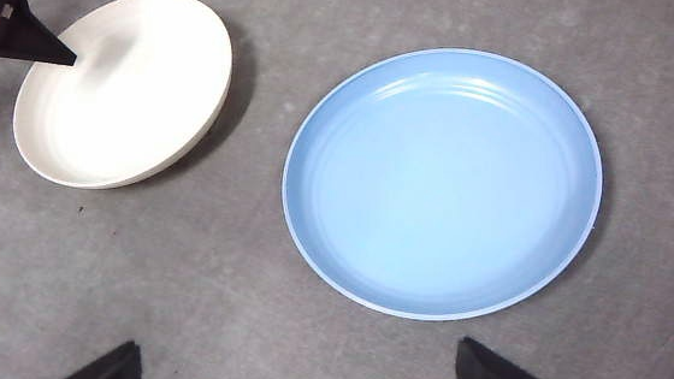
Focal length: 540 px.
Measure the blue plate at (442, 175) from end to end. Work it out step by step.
Physical size ≈ 19.8 cm
Edge pixels: (283, 184), (601, 184)
Size in the image = 601 − 283 = 318 px
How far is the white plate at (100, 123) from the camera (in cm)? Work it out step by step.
Physical size ≈ 19.1 cm
Edge pixels: (42, 174), (208, 8)
Size in the image = √((208 − 42)² + (174 − 8)²) = 235 px
Depth = focal length × physical size ÷ size in the image = 540 × 19.1 ÷ 235 = 43.9 cm
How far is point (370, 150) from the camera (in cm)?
39.3
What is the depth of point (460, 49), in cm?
38.8
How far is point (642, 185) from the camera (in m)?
0.342
